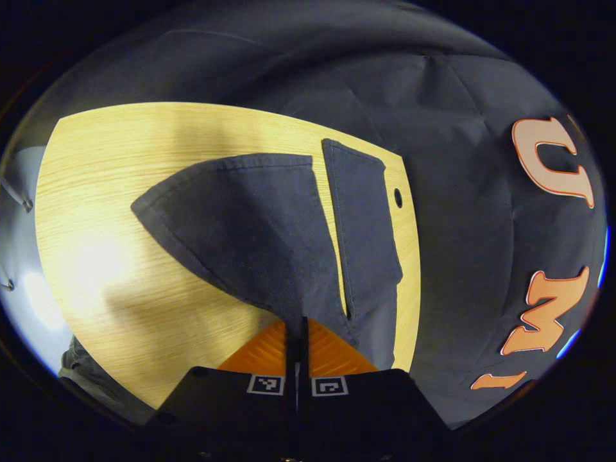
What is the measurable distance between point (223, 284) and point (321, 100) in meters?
0.76

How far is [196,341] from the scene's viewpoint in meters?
0.15

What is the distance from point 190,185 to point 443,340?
3.351 ft

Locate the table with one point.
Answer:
[100,192]

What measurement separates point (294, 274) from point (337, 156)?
0.24 m

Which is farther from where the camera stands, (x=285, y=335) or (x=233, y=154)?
(x=233, y=154)

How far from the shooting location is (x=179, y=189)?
0.16 m

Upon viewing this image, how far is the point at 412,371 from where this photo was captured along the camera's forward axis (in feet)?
2.52

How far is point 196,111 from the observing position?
0.17 meters

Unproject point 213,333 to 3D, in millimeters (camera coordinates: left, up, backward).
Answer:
(92, -116, -165)

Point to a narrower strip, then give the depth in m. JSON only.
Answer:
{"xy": [366, 218], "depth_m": 0.395}

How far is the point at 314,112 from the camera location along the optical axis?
65.8 cm

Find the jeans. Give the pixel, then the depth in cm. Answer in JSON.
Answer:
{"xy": [260, 231], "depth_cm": 21.5}

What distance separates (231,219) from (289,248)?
8.1 cm

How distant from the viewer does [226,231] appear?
188mm

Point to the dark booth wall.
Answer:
(453, 102)

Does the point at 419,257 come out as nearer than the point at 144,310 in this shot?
No

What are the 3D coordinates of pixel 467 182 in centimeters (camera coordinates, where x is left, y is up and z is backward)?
(-53.1, 18.5, -51.3)

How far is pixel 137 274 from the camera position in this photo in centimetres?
12.6

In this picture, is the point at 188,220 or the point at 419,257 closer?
the point at 188,220

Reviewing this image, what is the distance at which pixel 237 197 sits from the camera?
199mm
